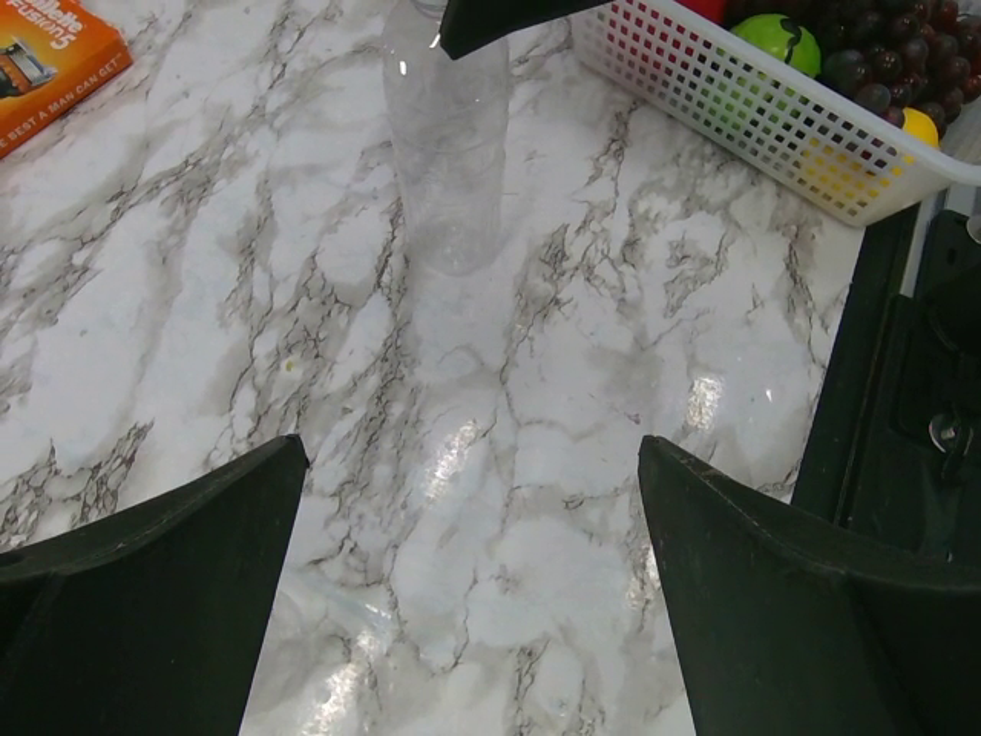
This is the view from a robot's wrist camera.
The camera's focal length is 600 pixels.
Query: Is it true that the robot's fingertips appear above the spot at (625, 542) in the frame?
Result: yes
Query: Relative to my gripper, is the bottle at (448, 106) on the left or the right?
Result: left
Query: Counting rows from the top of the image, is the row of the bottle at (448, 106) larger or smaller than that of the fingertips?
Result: smaller
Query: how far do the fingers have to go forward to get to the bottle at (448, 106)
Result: 7.9in
